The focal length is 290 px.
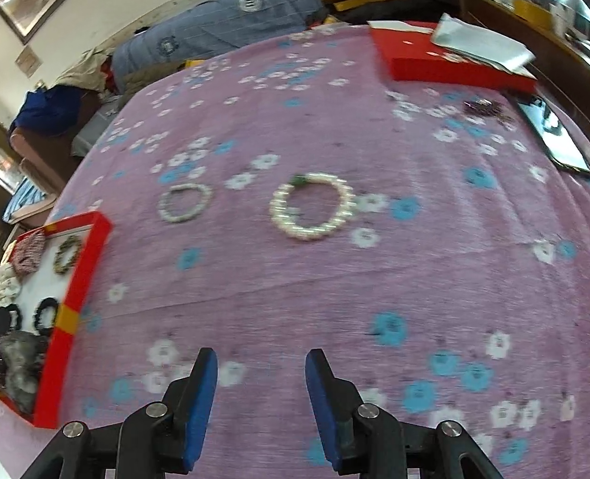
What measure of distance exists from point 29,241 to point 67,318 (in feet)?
0.688

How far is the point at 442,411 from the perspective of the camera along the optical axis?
0.433 feet

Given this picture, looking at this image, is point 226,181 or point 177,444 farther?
point 226,181

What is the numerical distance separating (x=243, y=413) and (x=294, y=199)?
0.579 ft

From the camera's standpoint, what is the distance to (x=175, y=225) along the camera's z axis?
0.887 feet

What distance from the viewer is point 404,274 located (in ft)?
0.616

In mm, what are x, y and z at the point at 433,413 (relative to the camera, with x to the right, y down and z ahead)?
(87, 99, 133)

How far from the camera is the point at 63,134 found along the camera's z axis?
129.1 cm

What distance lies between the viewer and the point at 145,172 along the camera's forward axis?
13.83 inches

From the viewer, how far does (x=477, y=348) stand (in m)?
0.147

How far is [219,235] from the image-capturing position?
248 mm

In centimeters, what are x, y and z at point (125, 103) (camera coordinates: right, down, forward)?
(-102.1, -91.2, 143.0)

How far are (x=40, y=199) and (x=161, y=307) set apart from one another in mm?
2255

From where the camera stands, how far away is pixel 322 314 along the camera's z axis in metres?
0.185

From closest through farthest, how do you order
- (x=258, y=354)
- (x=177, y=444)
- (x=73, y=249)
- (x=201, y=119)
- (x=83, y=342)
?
1. (x=177, y=444)
2. (x=258, y=354)
3. (x=83, y=342)
4. (x=73, y=249)
5. (x=201, y=119)

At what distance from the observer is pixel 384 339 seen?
167 mm

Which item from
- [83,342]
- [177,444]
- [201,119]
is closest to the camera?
[177,444]

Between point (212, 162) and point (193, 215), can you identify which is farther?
point (212, 162)

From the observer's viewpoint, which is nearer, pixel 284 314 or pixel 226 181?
pixel 284 314

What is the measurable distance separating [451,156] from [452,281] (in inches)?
5.17

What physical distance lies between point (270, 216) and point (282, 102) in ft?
0.645

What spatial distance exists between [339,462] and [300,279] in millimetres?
149

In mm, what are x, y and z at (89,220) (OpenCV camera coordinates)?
(-261, -35, 300)
